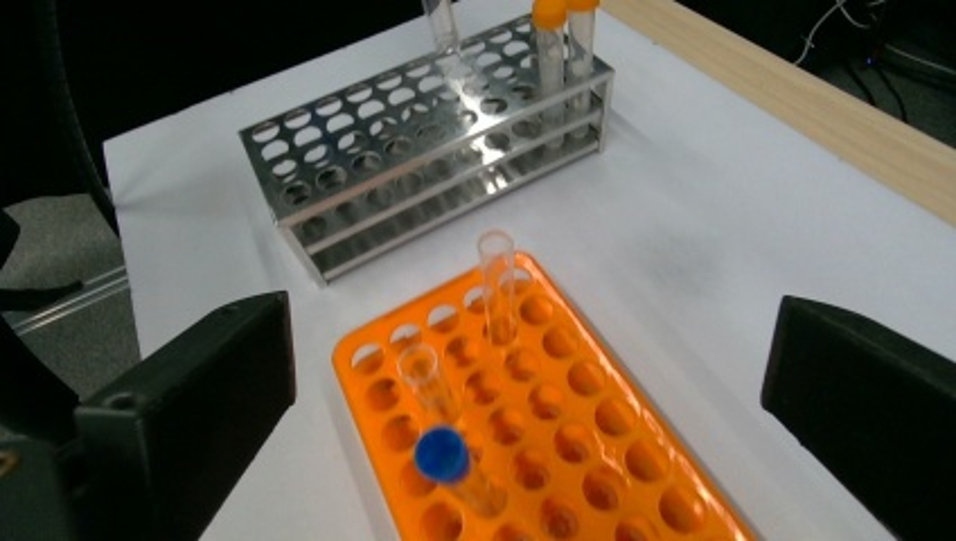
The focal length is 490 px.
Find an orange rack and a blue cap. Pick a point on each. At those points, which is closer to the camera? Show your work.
Orange rack: at (576, 445), depth ≈ 22.4 cm
Blue cap: at (440, 449), depth ≈ 15.4 cm
Compare the depths: 15.4 < 22.4
Closer: blue cap
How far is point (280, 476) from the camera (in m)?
0.275
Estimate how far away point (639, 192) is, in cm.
36.4
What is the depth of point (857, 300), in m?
0.295
